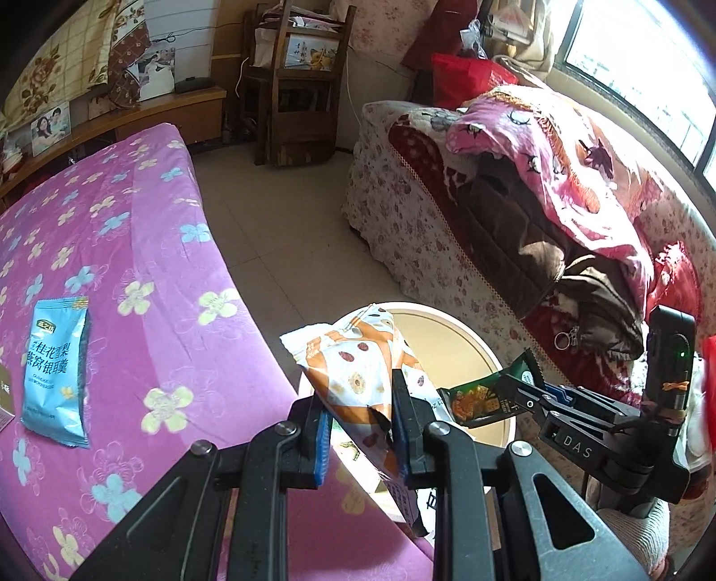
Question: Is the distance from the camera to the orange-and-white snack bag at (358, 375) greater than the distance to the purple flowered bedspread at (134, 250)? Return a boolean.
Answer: false

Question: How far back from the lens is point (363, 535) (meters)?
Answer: 0.13 m

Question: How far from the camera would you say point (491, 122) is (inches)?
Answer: 15 in

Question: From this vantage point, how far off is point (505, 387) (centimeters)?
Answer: 19 cm

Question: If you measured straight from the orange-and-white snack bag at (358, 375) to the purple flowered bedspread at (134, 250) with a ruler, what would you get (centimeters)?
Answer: 27 cm

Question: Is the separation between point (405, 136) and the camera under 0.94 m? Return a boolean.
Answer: true

